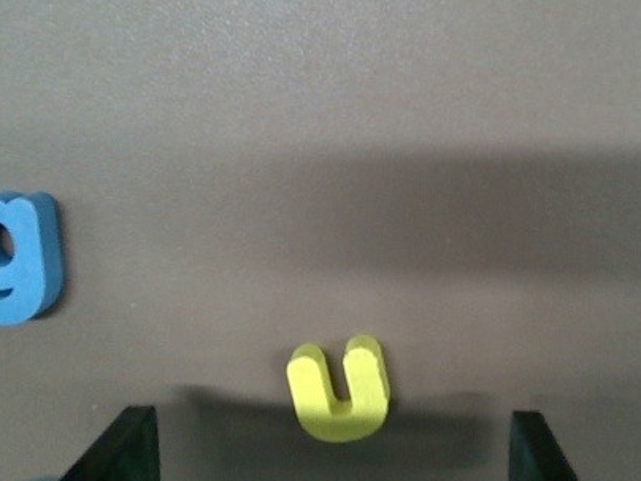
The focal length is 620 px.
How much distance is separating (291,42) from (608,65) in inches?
2.92

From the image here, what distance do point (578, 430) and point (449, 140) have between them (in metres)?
0.082

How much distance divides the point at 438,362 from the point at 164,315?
0.236ft

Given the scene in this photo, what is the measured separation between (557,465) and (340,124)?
8.8 centimetres

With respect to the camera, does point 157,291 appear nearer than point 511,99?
No

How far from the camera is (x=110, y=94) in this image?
154 mm

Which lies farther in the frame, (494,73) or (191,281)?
(191,281)

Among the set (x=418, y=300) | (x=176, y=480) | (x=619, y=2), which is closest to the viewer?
(x=619, y=2)

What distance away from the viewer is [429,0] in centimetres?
13.7

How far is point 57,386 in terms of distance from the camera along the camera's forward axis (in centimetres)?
17.5

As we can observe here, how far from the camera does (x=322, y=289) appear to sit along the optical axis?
6.17 inches

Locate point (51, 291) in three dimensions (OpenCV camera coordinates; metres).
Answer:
(-0.067, 0.012, 0.161)

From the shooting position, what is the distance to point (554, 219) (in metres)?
0.143

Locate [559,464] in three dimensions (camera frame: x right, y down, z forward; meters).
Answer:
(0.048, 0.045, 0.120)

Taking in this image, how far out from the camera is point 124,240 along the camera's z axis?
162 millimetres

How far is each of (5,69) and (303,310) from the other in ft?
0.312

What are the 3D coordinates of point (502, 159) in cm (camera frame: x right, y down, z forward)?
(4.3, -1.9, 14.2)

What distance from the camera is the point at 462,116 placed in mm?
141

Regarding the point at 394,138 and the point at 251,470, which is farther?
the point at 251,470

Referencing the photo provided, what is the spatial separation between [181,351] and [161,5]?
8.7 centimetres

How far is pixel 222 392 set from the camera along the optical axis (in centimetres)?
16.8

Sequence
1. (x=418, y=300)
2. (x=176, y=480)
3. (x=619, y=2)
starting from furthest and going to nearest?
(x=176, y=480), (x=418, y=300), (x=619, y=2)

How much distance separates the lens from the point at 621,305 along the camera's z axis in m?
0.145
